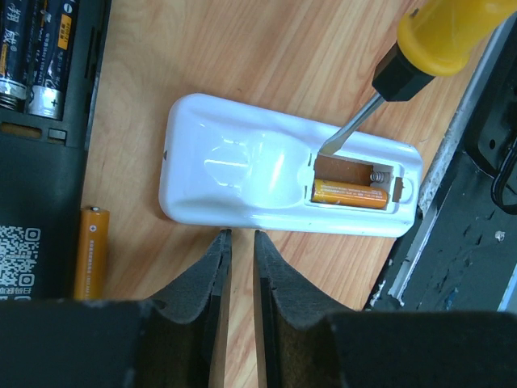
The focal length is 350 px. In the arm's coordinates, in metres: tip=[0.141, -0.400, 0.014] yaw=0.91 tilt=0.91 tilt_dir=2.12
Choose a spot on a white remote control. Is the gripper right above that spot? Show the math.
White remote control: at (244, 182)
Where the gripper would land: (236, 235)
Offset right in the picture ≈ -0.006 m, ignoring height (the point only appears right of the landing spot because of the viewpoint)
Offset up in the picture ≈ 0.024 m
Picture right, in the arm's axes = (cos(yaw), sin(yaw)) = (cos(0.91), sin(0.91)) = (0.614, 0.790)
Picture up, in the arm's axes = (-sin(yaw), cos(yaw)) = (-0.790, 0.614)
Move = offset right × picture right + offset up × picture up = -0.006 × (0.614, 0.790) + 0.024 × (-0.790, 0.614) = (-0.023, 0.010) m
Target = tip + move = (0.141, -0.400) + (-0.023, 0.010) = (0.118, -0.390) m
Distance to move = √((-0.023)² + 0.010²) = 0.025 m
Lined up (within 0.02 m)? 0.025 ≥ 0.02, so no
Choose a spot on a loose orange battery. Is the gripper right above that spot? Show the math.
Loose orange battery: at (90, 252)
Where the gripper would land: (236, 235)
Offset right in the picture ≈ -0.059 m
Offset up in the picture ≈ 0.000 m
Picture right, in the arm's axes = (cos(yaw), sin(yaw)) = (cos(0.91), sin(0.91)) = (0.614, 0.790)
Picture up, in the arm's axes = (-sin(yaw), cos(yaw)) = (-0.790, 0.614)
Move = offset right × picture right + offset up × picture up = -0.059 × (0.614, 0.790) + 0.000 × (-0.790, 0.614) = (-0.036, -0.047) m
Target = tip + move = (0.141, -0.400) + (-0.036, -0.047) = (0.105, -0.447) m
Distance to move = √((-0.036)² + (-0.047)²) = 0.059 m
Lined up (within 0.02 m)? 0.059 ≥ 0.02, so no
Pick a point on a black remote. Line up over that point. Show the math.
Black remote: at (2, 202)
Where the gripper would land: (236, 235)
Offset right in the picture ≈ -0.083 m
Offset up in the picture ≈ 0.018 m
Picture right, in the arm's axes = (cos(yaw), sin(yaw)) = (cos(0.91), sin(0.91)) = (0.614, 0.790)
Picture up, in the arm's axes = (-sin(yaw), cos(yaw)) = (-0.790, 0.614)
Move = offset right × picture right + offset up × picture up = -0.083 × (0.614, 0.790) + 0.018 × (-0.790, 0.614) = (-0.065, -0.055) m
Target = tip + move = (0.141, -0.400) + (-0.065, -0.055) = (0.076, -0.455) m
Distance to move = √((-0.065)² + (-0.055)²) = 0.085 m
Lined up before the move (within 0.02 m)? 0.085 ≥ 0.02, so no
